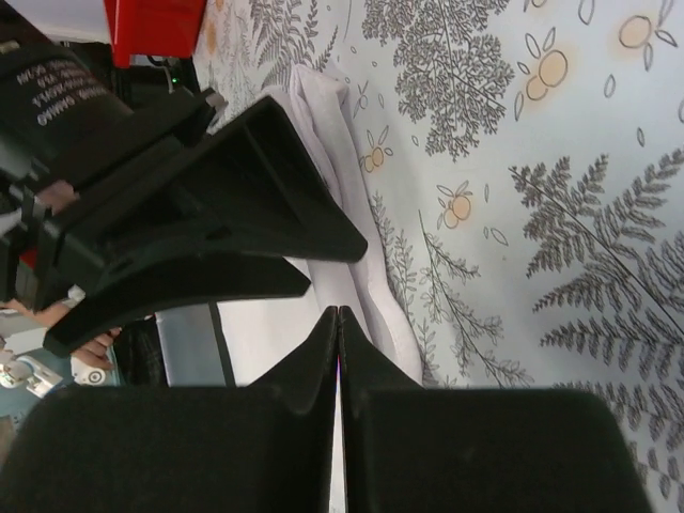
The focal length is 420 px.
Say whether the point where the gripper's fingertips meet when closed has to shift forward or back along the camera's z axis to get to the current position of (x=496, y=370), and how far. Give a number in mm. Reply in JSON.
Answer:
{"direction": "forward", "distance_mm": 21}

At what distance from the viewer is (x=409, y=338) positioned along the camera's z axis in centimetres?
21.3

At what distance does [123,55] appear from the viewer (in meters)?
0.418

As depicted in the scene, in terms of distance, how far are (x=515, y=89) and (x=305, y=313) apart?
0.667ft

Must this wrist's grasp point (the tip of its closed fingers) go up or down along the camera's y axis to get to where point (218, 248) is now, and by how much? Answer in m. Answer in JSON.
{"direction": "up", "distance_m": 0.024}

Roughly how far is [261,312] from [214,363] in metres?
0.203

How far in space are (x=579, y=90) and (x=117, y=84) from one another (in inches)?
18.67

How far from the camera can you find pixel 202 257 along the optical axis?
0.200 m

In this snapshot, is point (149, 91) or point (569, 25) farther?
point (149, 91)

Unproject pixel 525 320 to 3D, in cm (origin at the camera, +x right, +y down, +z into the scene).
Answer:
(6.9, 2.2, 15.7)

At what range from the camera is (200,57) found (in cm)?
43.8

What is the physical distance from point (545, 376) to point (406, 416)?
0.467 feet

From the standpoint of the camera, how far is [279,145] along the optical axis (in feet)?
0.576

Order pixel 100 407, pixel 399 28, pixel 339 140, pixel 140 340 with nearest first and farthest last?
pixel 100 407 < pixel 399 28 < pixel 339 140 < pixel 140 340

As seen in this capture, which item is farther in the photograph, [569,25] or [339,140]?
[339,140]

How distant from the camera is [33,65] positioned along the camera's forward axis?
0.137 meters

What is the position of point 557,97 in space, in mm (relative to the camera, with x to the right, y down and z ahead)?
(71, -54, 138)

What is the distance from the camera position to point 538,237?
0.149 metres

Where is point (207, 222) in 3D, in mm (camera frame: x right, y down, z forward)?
(-44, -13, 137)

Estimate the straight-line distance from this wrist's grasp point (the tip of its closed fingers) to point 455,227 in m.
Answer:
0.068

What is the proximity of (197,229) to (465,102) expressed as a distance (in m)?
0.115

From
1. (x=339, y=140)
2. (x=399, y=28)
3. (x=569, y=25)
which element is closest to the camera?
(x=569, y=25)

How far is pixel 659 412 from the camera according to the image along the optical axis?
0.404 feet

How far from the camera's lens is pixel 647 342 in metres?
0.124

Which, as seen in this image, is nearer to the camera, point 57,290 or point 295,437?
point 295,437

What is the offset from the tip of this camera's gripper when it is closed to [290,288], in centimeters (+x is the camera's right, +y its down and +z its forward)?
(-2.6, -0.5, 7.4)

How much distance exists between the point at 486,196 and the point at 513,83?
1.63 inches
